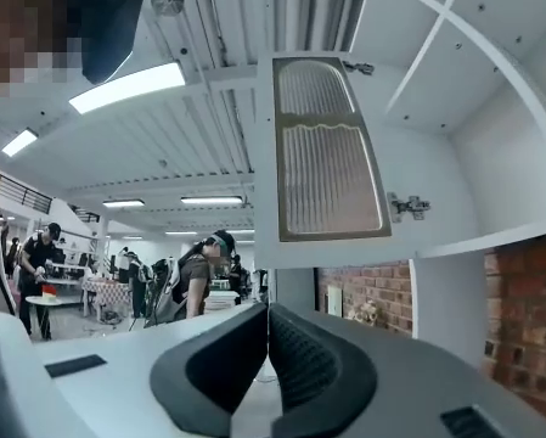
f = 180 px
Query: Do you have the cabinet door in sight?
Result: Yep
